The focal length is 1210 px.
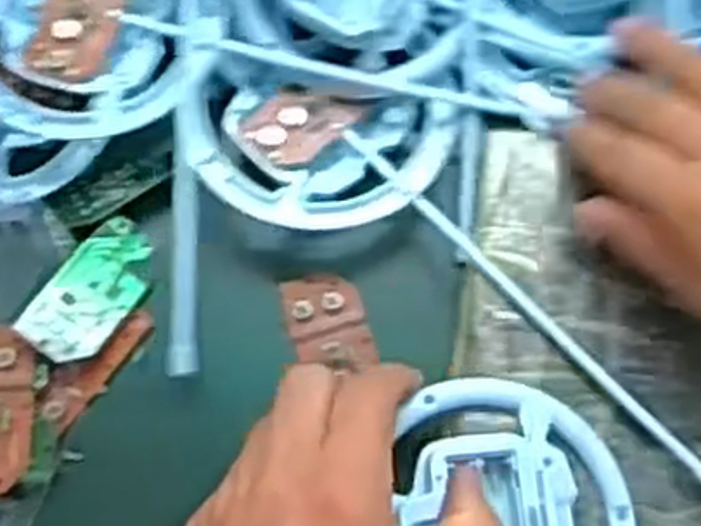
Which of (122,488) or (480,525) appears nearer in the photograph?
(480,525)

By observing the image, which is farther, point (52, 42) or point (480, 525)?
point (52, 42)

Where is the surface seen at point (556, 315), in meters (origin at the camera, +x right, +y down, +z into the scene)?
(0.077, 0.020, 0.452)

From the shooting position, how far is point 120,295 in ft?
1.51

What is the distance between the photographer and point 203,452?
0.47 metres

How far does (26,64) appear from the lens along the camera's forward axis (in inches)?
18.00

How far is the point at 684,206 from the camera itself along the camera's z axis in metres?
0.40

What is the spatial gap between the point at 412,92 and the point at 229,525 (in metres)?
0.18

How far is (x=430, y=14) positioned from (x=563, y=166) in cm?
7.9

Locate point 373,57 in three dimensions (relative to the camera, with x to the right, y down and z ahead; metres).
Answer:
(0.009, -0.080, 0.464)

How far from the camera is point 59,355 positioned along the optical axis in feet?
1.48

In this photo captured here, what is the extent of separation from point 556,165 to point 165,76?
0.15 metres

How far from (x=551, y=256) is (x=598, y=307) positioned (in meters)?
0.03

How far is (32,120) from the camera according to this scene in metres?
0.45

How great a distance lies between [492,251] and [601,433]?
7.8 cm

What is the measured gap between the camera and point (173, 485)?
47.0 cm

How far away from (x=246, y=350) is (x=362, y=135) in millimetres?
97

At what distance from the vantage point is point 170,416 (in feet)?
1.55

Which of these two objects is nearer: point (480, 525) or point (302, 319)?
point (480, 525)

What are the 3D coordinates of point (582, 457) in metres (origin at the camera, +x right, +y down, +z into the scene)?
(0.084, 0.070, 0.436)

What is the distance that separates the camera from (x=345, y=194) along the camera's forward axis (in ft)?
1.52
